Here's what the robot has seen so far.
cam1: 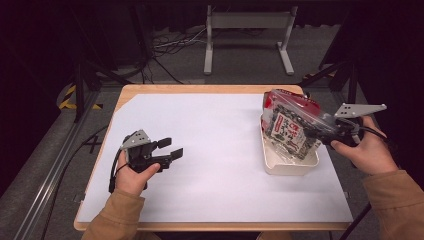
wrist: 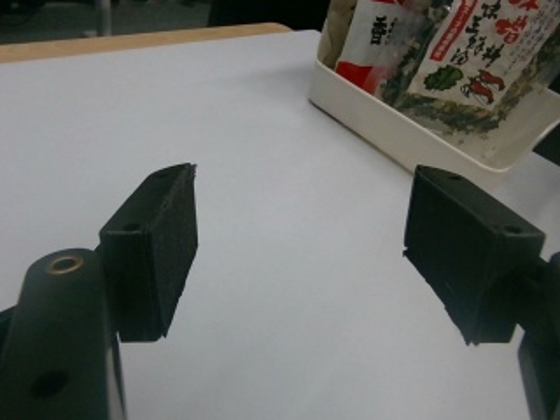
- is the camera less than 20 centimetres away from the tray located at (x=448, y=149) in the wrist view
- no
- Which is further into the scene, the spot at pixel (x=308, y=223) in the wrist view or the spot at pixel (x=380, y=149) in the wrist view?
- the spot at pixel (x=380, y=149) in the wrist view
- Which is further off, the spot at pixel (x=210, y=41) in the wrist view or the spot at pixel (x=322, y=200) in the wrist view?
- the spot at pixel (x=210, y=41) in the wrist view
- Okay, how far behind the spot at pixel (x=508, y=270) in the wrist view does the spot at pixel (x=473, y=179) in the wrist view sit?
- 25.6 centimetres
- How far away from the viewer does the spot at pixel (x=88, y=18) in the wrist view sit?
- 195.6 centimetres
